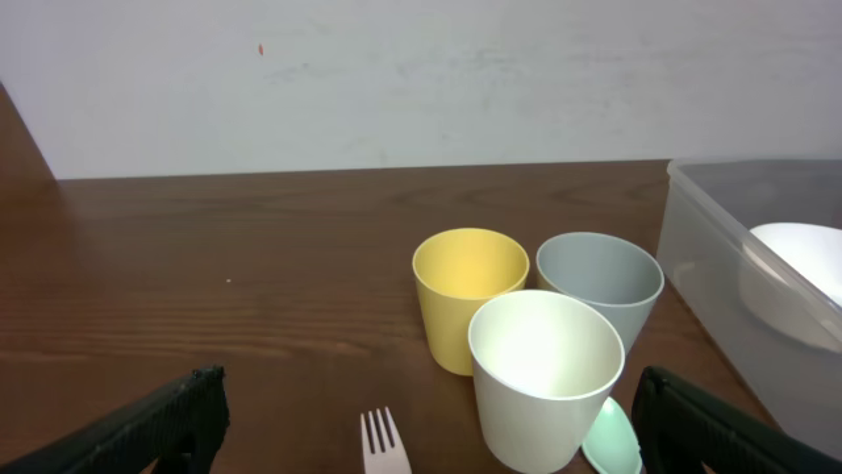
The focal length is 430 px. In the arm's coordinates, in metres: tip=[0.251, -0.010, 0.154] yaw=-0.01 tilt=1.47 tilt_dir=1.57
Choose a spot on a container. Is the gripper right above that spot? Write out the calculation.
Container: pixel (734, 195)
Spot straight below the gripper: below the image
Gap right in the image: about 0.260 m
Gap up in the image: about 0.261 m
Image right, in the arm's axes = (cos(yaw), sin(yaw)) = (cos(-0.01), sin(-0.01)) = (1.000, -0.010)
Image up, in the arm's axes = (-sin(yaw), cos(yaw)) = (0.010, 1.000)
Move = gap right * image right + gap up * image up = 0.260 * (1.000, -0.010) + 0.261 * (0.010, 1.000) = (0.263, 0.258) m
Goal = tip + move = (0.251, -0.010) + (0.263, 0.258) = (0.514, 0.248) m
Distance to move = sqrt(0.263^2 + 0.258^2) = 0.368 m
Lined up (within 0.02 m)? 0.368 >= 0.02, so no
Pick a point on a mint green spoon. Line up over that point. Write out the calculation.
Mint green spoon: pixel (609, 447)
Spot straight below the gripper: below the image
Gap right in the image: about 0.104 m
Gap up in the image: about 0.081 m
Image right, in the arm's axes = (cos(yaw), sin(yaw)) = (cos(-0.01), sin(-0.01)) = (1.000, -0.010)
Image up, in the arm's axes = (-sin(yaw), cos(yaw)) = (0.010, 1.000)
Move = gap right * image right + gap up * image up = 0.104 * (1.000, -0.010) + 0.081 * (0.010, 1.000) = (0.105, 0.080) m
Goal = tip + move = (0.251, -0.010) + (0.105, 0.080) = (0.356, 0.070) m
Distance to move = sqrt(0.105^2 + 0.080^2) = 0.132 m
Lined up already (within 0.02 m)? 0.132 >= 0.02, so no
